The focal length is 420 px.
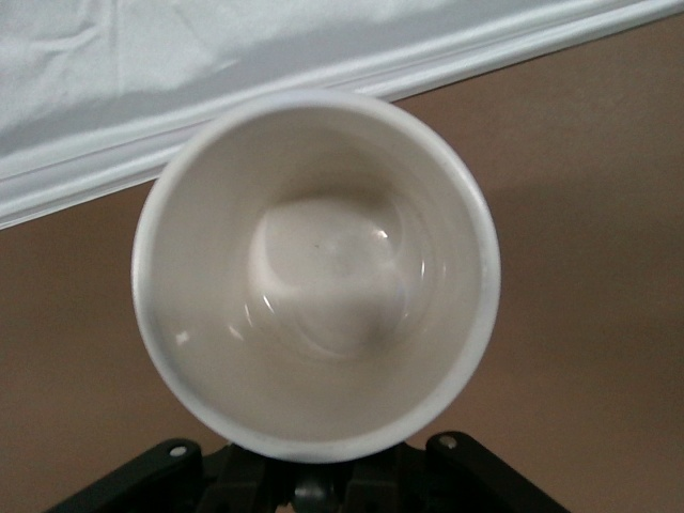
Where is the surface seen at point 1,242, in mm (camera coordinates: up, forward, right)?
(13, 331, -277)

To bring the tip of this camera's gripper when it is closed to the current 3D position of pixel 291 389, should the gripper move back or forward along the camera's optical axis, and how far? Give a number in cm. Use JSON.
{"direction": "back", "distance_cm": 2.2}

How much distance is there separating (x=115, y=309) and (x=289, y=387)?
24.9 cm

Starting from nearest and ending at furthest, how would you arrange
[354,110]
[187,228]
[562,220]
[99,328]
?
[354,110], [187,228], [562,220], [99,328]

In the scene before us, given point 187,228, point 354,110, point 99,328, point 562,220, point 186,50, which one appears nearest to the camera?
point 354,110

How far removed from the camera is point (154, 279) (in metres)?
0.111

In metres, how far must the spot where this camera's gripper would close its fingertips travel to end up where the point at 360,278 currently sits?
0.058

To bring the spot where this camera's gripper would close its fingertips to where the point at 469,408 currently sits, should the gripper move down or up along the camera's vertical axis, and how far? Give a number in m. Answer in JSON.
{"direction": "down", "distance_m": 0.051}

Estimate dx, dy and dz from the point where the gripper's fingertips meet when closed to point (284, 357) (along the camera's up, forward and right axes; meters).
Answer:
(0.019, 0.005, -0.014)

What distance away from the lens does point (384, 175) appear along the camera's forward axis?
5.89 inches

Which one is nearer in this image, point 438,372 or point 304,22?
point 438,372

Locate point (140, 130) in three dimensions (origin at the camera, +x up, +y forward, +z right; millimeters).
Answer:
(96, 310, -154)

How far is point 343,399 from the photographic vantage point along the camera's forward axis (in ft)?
0.450

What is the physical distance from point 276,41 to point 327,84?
1.93 inches

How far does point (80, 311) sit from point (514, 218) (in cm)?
34.1

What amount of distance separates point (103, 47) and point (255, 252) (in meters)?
0.248

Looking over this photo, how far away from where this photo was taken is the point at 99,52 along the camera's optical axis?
1.020ft

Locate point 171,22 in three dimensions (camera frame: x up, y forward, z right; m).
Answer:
(0.175, 0.304, -0.128)

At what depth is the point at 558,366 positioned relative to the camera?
11.40 inches

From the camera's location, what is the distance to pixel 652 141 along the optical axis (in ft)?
0.884

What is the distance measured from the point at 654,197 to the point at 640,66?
8.5 centimetres

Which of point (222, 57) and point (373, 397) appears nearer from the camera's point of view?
point (373, 397)

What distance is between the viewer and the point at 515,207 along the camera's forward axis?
28.6 cm

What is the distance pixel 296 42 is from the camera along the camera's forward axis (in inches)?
11.43

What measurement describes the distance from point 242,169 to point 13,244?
0.306 metres

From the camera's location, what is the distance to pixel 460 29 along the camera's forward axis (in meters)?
0.274

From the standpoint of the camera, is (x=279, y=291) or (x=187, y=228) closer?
(x=187, y=228)
